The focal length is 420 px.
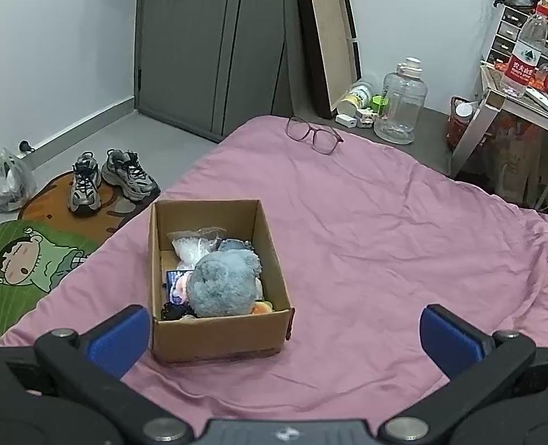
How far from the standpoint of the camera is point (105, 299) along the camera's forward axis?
0.528 meters

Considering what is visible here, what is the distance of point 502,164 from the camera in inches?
44.75

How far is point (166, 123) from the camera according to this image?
6.181 ft

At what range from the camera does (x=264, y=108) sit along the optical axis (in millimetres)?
1629

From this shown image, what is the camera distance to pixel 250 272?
19.85 inches

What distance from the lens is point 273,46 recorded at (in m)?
1.465

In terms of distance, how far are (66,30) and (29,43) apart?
0.184 meters

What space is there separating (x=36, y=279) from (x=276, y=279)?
89.8cm

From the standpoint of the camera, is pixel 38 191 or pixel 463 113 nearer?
pixel 463 113

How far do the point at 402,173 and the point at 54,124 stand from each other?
53.37 inches

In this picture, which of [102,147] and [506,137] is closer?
[506,137]

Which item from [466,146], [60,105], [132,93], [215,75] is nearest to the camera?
[466,146]

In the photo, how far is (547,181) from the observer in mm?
1106

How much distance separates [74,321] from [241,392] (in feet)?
0.779

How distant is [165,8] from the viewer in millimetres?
1561

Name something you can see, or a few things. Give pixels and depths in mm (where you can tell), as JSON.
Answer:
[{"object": "brown cardboard box", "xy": [212, 333], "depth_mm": 451}, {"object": "fluffy grey-blue plush", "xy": [220, 287], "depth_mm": 473}, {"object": "clear plastic bag", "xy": [194, 244]}, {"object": "leaf mat", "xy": [13, 273], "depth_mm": 1064}, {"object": "pink bedsheet", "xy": [402, 255], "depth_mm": 690}]

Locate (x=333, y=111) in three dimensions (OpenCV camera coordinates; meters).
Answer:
(0.172, -0.318, 1.153)

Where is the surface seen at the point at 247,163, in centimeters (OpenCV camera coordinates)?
(-5.4, -11.7, 82.3)
